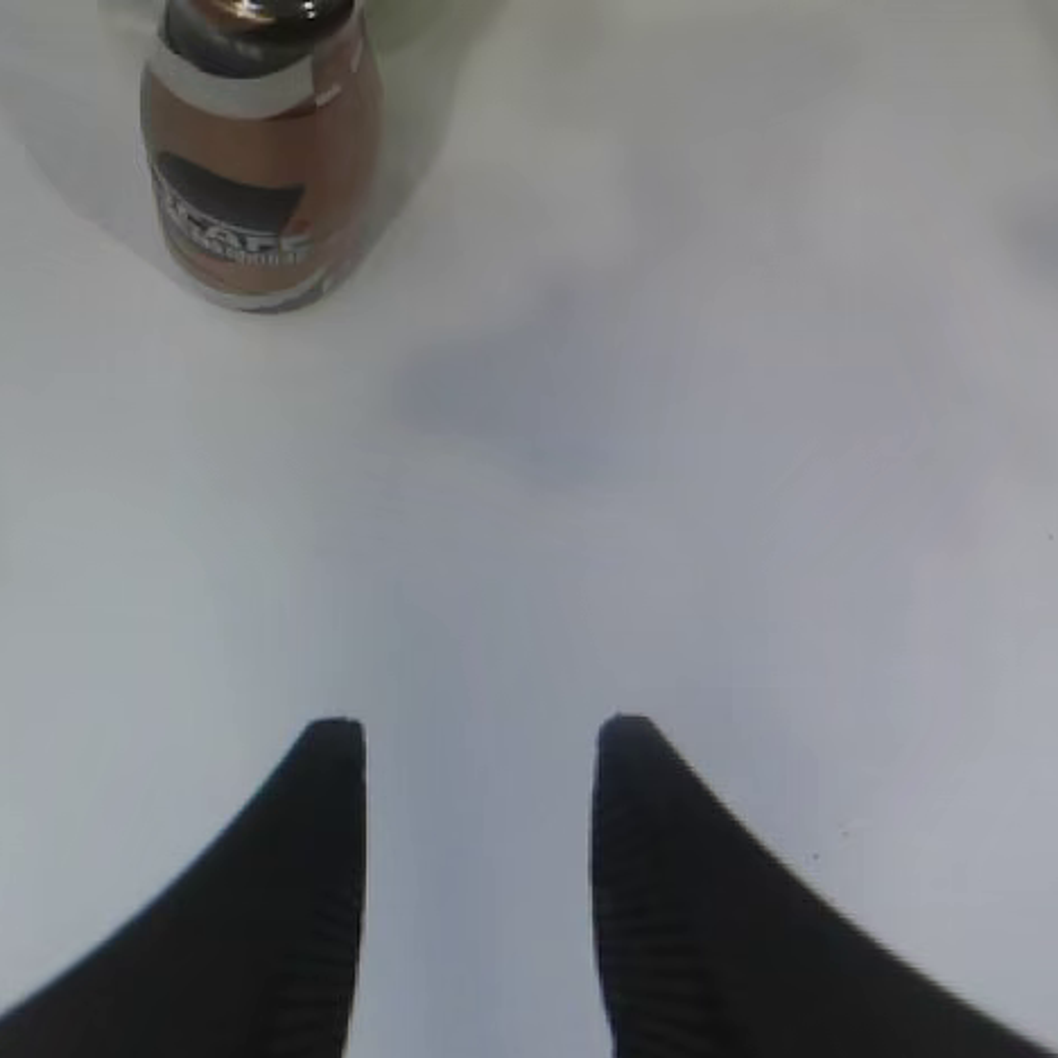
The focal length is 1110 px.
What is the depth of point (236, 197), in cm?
25.7
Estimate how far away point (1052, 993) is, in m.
0.350
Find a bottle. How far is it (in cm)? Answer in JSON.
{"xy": [261, 89], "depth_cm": 22.5}
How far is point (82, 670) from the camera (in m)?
0.311
